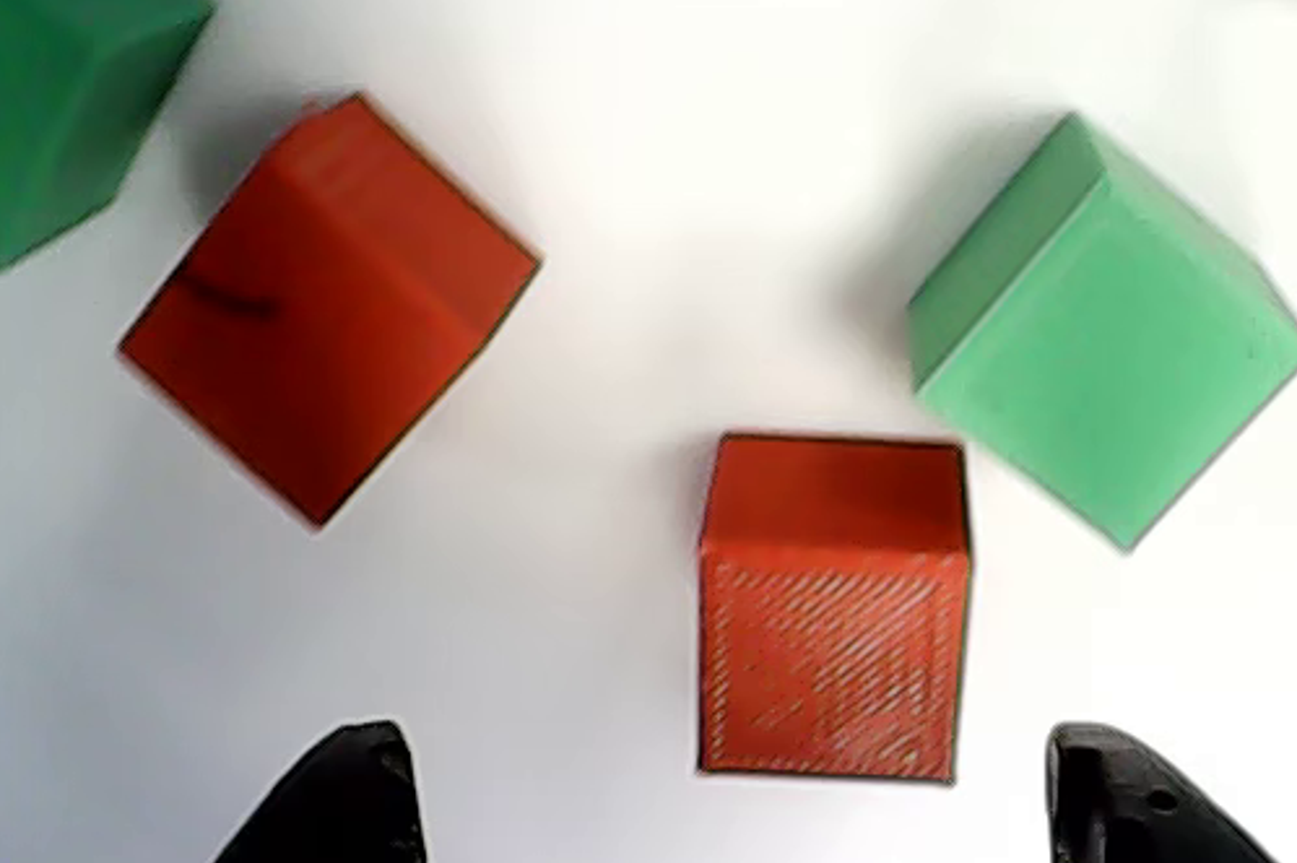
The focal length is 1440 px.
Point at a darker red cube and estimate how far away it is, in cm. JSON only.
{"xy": [838, 549], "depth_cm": 10.9}
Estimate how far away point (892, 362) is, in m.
0.12
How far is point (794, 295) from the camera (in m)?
0.12
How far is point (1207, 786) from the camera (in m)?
0.13
